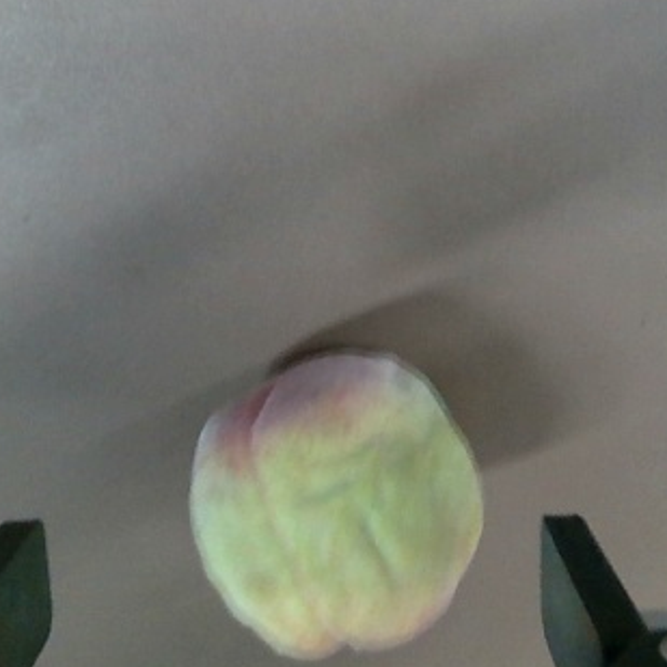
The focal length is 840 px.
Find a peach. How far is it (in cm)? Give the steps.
Pixel: (337, 506)
Edge pixels: (215, 589), (459, 432)
Size in the image = sqrt((459 - 215)^2 + (589 - 432)^2) = 290 px
True size ≈ 7.2 cm
Depth = focal length * true size / size in the image = 840 * 7.2 / 290 = 20.9 cm
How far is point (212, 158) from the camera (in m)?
0.228
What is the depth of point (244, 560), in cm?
20.1
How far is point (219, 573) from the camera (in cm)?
20.5
